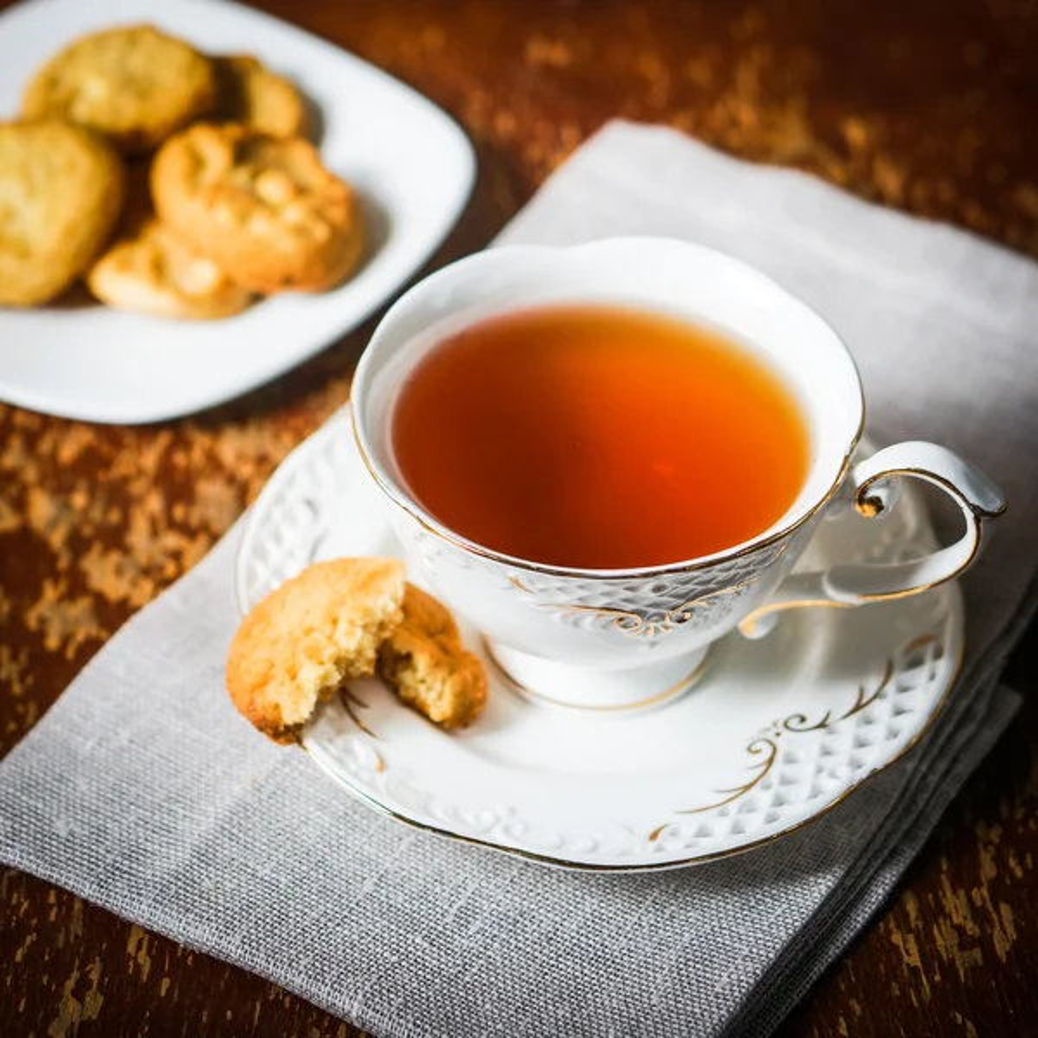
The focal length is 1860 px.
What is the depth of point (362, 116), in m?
0.51
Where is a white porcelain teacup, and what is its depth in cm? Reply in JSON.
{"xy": [684, 595], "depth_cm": 32.3}
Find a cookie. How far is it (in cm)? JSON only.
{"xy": [258, 208], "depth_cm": 45.7}
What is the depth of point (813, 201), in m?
0.47
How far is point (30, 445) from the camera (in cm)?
42.9
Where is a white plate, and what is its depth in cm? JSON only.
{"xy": [646, 760], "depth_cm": 34.6}
